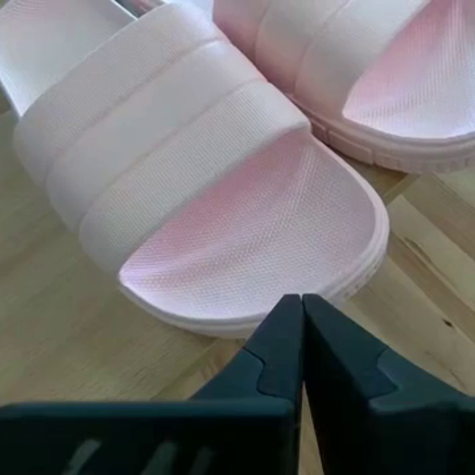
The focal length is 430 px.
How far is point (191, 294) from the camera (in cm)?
15.2
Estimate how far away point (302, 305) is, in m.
0.097
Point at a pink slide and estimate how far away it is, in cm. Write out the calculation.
Pixel: (217, 209)
Edges: (81, 244), (259, 73)
Span in the image = √((259 − 81)² + (244 − 73)²) = 247 px
True span ≈ 9.1 cm
Depth = focal length × true span / span in the image = 430 × 9.1 / 247 = 15.8 cm
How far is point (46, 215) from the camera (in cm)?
21.1
